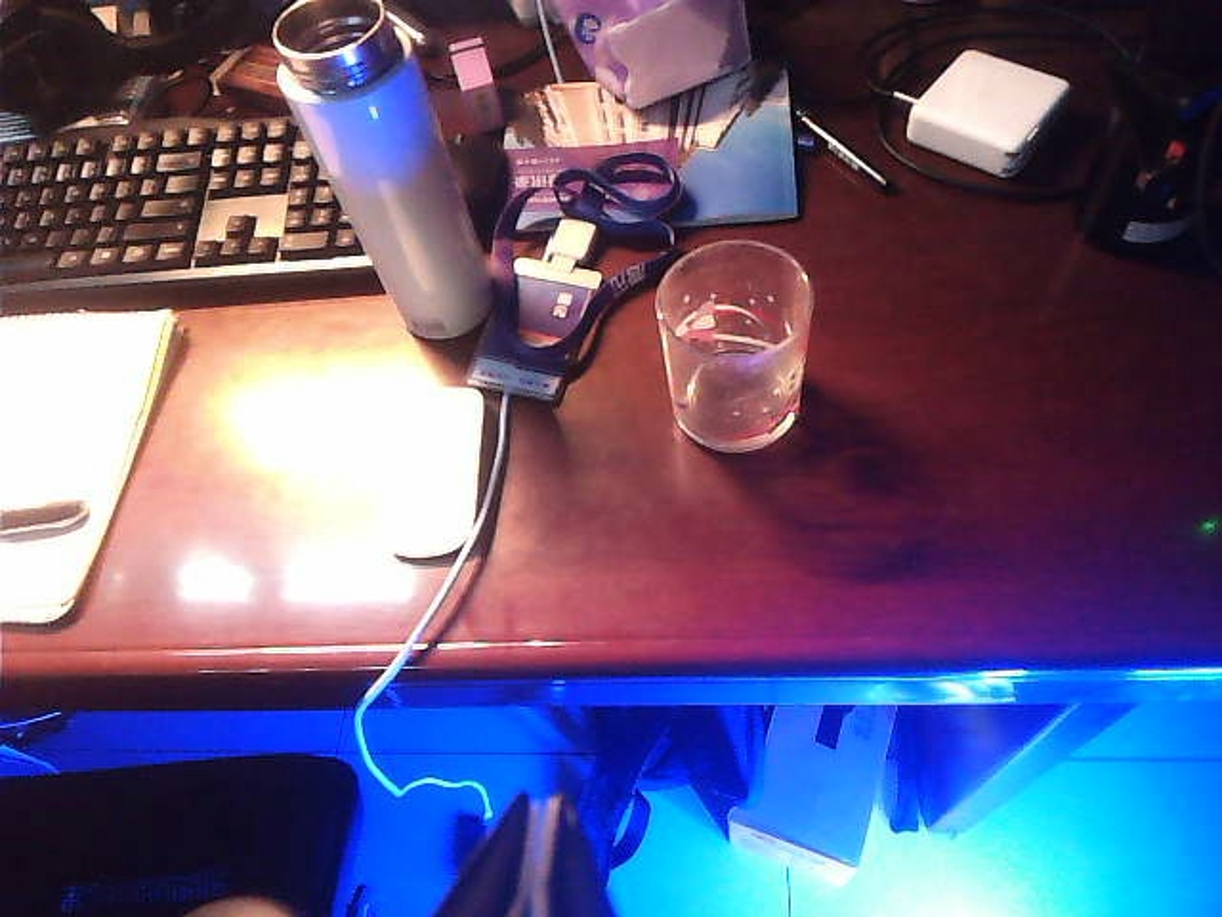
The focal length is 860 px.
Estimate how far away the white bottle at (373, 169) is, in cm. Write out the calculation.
Actual size ≈ 6.5 cm
Opposite edges: (330, 183), (447, 148)
Apparent size = √((447 - 330)² + (183 - 148)²) = 122 px
Distance = focal length × actual size / apparent size = 860 × 6.5 / 122 = 45.8 cm
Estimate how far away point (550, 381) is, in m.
0.530
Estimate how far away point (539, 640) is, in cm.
45.1
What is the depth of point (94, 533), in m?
0.510
